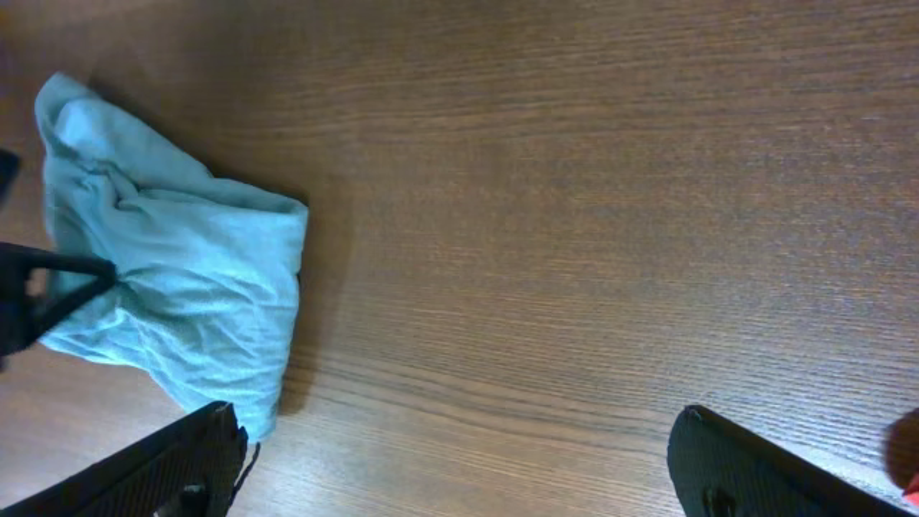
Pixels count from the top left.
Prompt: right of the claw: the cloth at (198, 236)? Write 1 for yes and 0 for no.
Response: 0

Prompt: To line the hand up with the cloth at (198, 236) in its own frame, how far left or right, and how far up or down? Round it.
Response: The gripper should go 16 cm to the left and 4 cm down.

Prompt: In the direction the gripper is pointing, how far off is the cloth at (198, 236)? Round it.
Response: The cloth at (198, 236): 19 cm.

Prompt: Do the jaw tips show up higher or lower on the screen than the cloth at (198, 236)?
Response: The jaw tips are lower in the image.

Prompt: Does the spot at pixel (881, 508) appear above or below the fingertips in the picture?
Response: In the picture, the spot at pixel (881, 508) is below the fingertips.

